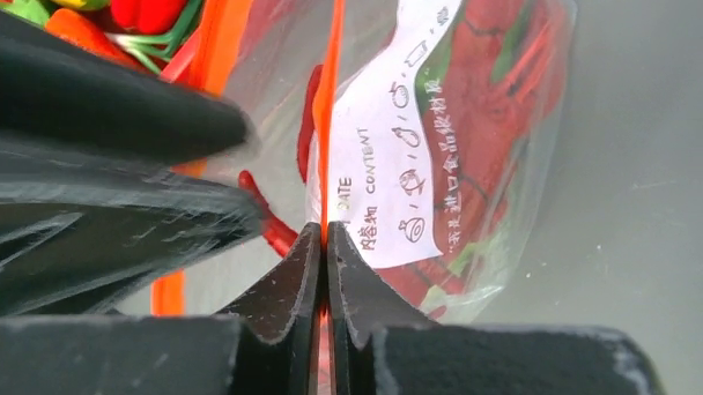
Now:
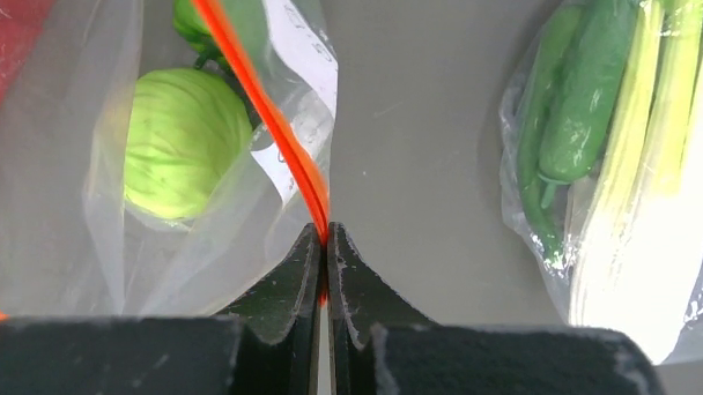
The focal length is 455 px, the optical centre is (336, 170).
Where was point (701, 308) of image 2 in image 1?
out of view
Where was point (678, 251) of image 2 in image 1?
out of view
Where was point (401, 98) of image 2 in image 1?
[677, 176]
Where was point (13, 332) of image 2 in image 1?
on the gripper
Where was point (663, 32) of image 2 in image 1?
out of view
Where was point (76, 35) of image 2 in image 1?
[320, 20]
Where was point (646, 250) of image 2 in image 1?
out of view
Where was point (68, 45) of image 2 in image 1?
[309, 28]
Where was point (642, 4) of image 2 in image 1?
out of view
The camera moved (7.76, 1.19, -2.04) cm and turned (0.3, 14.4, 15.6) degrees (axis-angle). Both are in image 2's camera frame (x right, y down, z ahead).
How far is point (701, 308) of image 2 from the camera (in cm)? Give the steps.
In image 1: out of view, so can't triangulate
Estimated depth ≈ 23.4 cm
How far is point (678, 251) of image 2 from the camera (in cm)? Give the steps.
In image 1: out of view, so can't triangulate
Estimated depth ≈ 23.7 cm
